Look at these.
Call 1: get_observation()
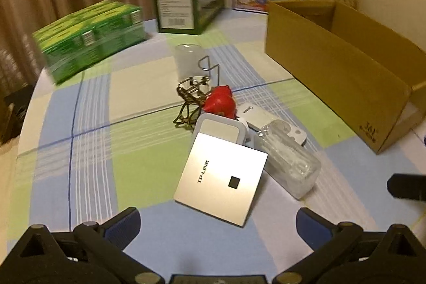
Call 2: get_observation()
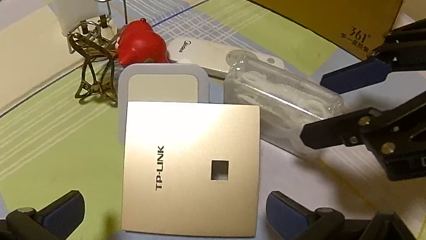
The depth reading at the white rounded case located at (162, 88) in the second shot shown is 7.7 inches.
